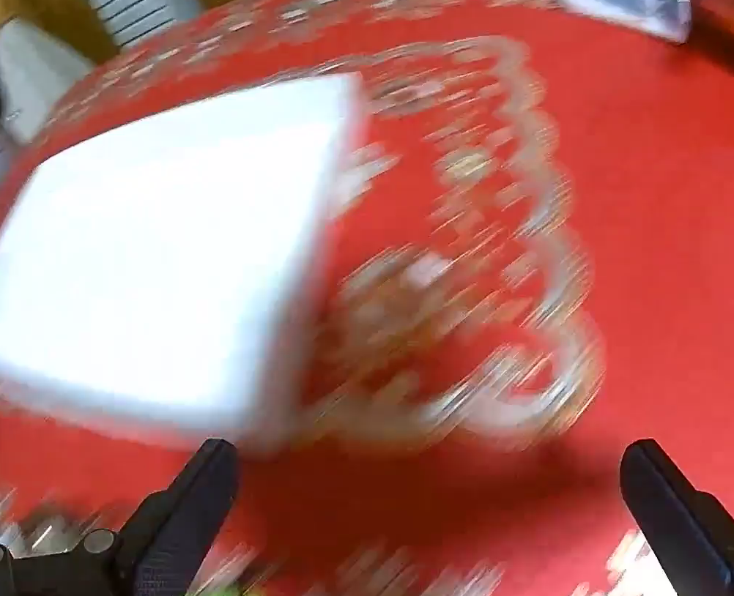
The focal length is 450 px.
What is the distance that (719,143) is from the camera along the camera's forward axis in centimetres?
19.5

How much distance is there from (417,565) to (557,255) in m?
0.148

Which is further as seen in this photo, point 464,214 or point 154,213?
point 154,213

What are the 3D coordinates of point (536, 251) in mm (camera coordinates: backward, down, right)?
(-197, -22, 78)

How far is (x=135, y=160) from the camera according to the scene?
340 mm

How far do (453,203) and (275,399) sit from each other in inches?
5.09

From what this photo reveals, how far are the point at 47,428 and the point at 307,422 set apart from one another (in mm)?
198

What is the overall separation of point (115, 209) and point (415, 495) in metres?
0.302

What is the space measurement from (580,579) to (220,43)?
1.747ft

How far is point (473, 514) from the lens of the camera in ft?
0.504

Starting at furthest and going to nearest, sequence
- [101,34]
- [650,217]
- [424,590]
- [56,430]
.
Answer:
1. [101,34]
2. [56,430]
3. [650,217]
4. [424,590]

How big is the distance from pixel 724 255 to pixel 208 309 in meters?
0.266

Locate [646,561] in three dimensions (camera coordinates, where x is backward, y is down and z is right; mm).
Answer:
(-123, 99, 101)

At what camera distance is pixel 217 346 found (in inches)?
8.69

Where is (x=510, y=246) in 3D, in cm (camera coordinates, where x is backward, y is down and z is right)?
(-20.3, -2.4, 6.6)

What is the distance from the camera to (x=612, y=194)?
7.87 inches

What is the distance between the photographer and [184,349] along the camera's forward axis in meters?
0.226

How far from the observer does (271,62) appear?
354mm

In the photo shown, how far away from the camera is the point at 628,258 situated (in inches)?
7.16

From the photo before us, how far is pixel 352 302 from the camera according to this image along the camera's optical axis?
21.2cm

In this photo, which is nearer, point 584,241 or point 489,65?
point 584,241

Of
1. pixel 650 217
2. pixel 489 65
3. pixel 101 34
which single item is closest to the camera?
pixel 650 217

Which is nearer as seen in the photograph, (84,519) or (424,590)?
(424,590)
